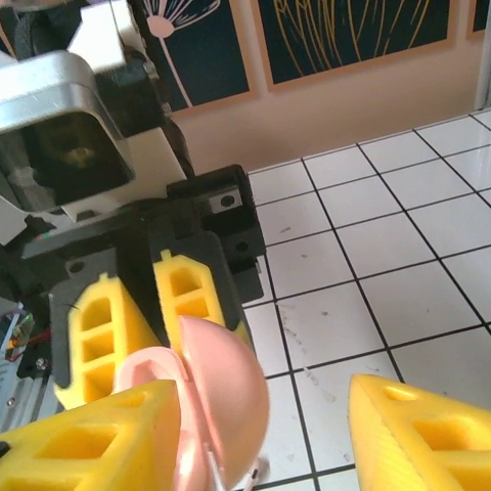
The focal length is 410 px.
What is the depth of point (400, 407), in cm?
7.2
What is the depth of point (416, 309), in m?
0.434
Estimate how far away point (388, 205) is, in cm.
56.9
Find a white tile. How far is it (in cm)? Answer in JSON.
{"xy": [415, 302], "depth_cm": 44.1}
